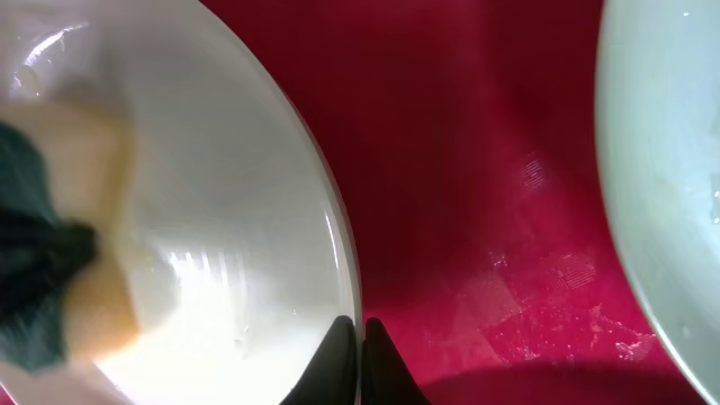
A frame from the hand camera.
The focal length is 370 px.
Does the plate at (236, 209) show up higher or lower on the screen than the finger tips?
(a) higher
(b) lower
(a) higher
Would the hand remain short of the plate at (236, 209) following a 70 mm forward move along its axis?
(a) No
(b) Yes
(a) No
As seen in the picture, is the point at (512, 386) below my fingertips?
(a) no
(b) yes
(b) yes
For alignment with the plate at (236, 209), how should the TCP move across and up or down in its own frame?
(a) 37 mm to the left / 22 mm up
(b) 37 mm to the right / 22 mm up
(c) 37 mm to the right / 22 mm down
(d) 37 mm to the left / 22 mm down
(a) 37 mm to the left / 22 mm up
